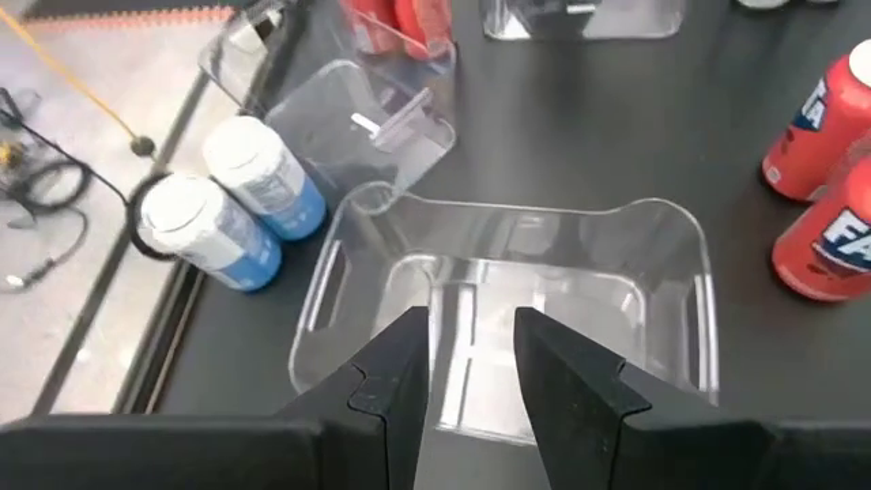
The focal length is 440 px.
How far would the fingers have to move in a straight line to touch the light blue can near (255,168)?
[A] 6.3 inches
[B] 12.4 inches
B
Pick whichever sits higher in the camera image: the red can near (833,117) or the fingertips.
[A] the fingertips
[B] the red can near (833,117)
B
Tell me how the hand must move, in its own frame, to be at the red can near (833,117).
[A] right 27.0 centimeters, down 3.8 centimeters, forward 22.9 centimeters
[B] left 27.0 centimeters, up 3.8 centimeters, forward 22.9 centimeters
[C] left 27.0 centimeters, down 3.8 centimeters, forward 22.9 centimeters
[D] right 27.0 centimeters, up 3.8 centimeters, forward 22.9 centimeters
D
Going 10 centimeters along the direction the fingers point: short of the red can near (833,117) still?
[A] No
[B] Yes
B
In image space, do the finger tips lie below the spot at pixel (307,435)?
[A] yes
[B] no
B
